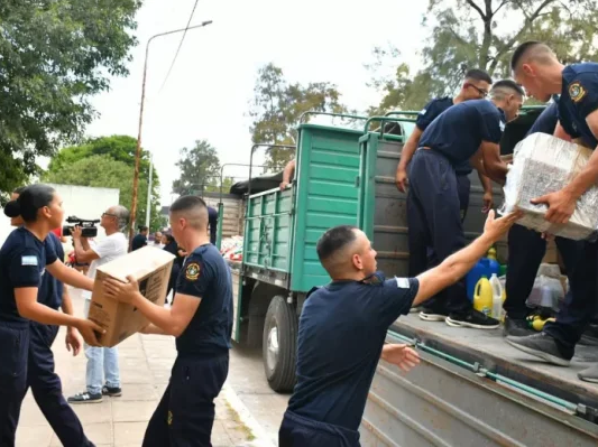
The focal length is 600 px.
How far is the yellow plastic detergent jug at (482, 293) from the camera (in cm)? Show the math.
Endpoints: (484, 276), (483, 313)
True size ≈ 21.1 cm
Size in pixels = √((484 − 483)² + (313 − 276)²) = 37 px
Depth = focal length × true size / size in pixels = 600 × 21.1 / 37 = 342.2 cm
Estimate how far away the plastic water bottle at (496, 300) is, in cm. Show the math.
Endpoints: (496, 274), (499, 320)
True size ≈ 27.0 cm
Size in pixels = √((499 − 496)² + (320 − 274)²) = 46 px
Depth = focal length × true size / size in pixels = 600 × 27.0 / 46 = 352.2 cm
